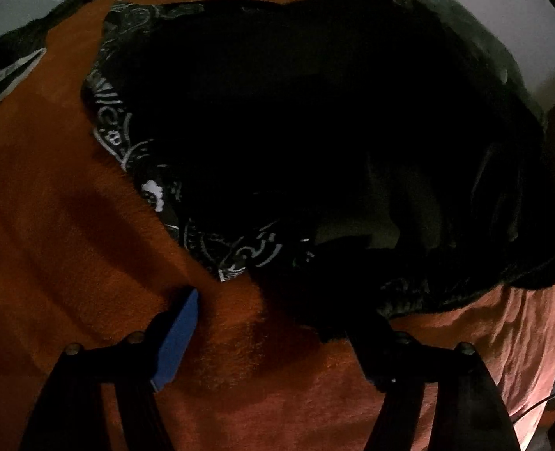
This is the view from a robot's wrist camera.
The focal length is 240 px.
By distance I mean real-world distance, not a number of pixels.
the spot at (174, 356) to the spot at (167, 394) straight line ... 0.057 meters
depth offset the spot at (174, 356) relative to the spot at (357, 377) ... -0.043 meters
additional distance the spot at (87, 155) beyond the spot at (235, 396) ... 0.021 meters
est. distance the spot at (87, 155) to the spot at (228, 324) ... 0.154 meters
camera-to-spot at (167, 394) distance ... 0.101 meters
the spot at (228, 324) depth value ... 0.119 meters
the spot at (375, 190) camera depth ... 0.113 meters
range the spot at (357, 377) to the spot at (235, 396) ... 0.073 meters
